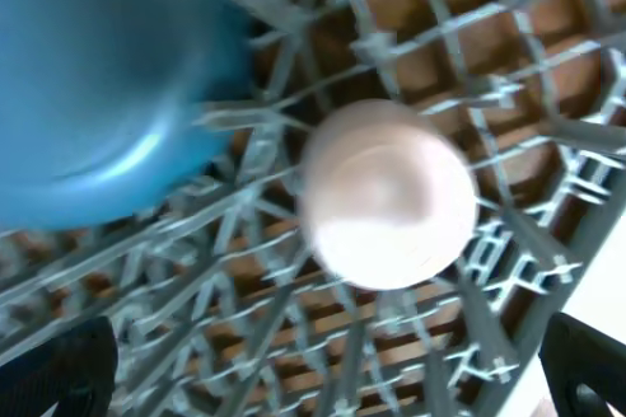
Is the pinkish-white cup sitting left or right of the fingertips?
right
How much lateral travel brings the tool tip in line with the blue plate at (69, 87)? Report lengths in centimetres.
left 10.9 cm
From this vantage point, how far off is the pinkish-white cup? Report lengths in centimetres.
roughly 13.0 cm
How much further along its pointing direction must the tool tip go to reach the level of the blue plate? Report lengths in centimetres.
roughly 10.0 cm
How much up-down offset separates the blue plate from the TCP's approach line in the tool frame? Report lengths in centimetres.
up 4.3 cm
